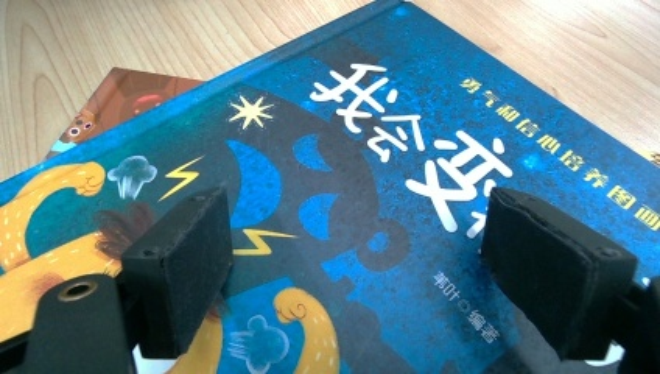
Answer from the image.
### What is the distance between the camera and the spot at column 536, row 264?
Somewhere near 7.1 centimetres.

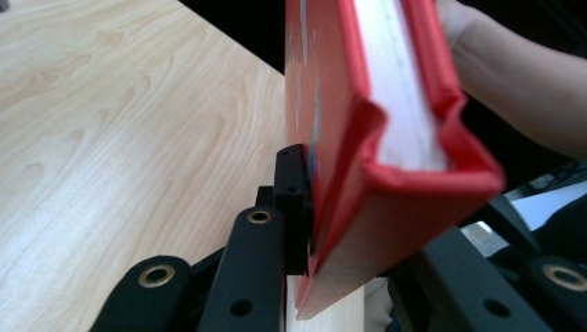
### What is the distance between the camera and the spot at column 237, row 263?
Somewhere near 6.0 centimetres.

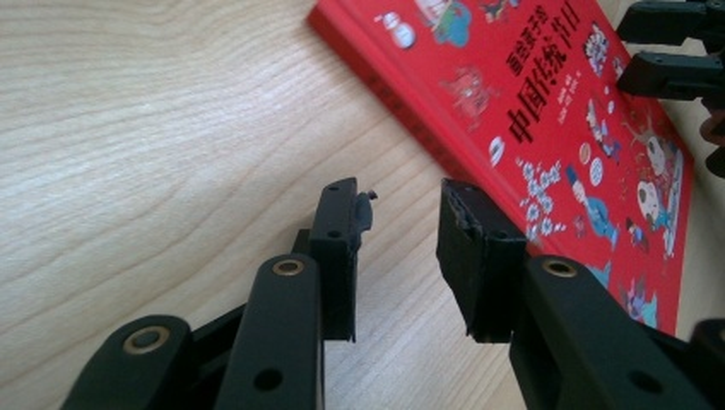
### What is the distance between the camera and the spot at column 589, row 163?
Somewhere near 19.2 centimetres.

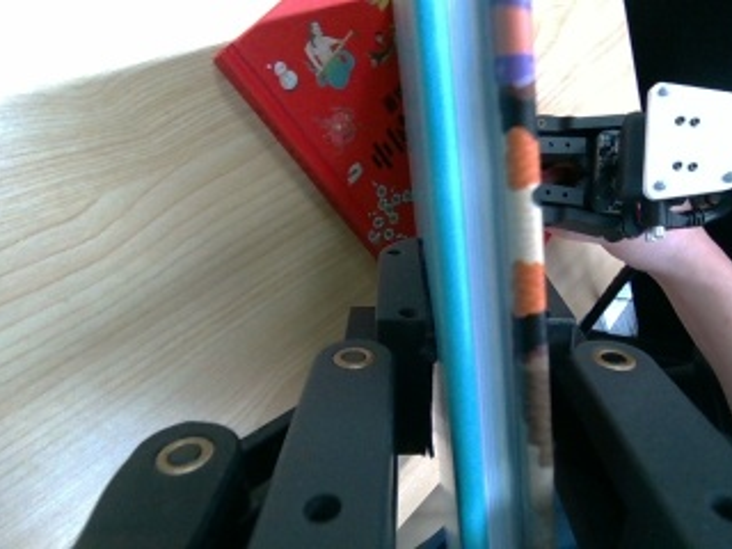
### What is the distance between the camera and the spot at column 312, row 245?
Somewhere near 27.0 centimetres.

